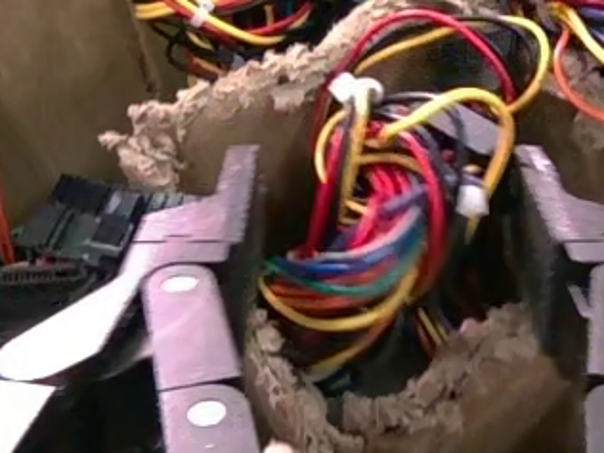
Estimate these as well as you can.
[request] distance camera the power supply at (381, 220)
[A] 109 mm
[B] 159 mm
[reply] [B]
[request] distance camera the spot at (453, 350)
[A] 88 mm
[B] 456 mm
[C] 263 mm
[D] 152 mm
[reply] [D]
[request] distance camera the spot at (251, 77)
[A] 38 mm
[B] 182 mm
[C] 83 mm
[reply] [B]
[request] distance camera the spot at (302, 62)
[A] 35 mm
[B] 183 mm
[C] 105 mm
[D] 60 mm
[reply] [B]
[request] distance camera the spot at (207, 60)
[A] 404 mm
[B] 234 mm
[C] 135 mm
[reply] [B]
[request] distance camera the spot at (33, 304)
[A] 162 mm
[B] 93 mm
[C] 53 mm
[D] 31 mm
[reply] [A]
